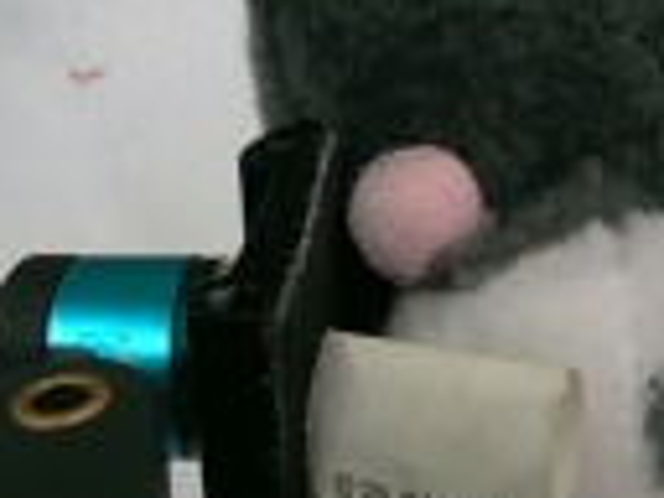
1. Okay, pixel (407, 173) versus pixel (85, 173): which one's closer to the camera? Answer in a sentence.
Of pixel (85, 173) and pixel (407, 173), the one nearer the lens is pixel (407, 173).
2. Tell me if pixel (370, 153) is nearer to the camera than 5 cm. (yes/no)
No.
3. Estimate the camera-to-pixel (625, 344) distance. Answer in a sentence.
Pixel (625, 344) has a depth from the camera of 7.5 cm.
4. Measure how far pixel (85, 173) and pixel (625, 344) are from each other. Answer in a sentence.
From pixel (85, 173) to pixel (625, 344) it is 25.0 cm.
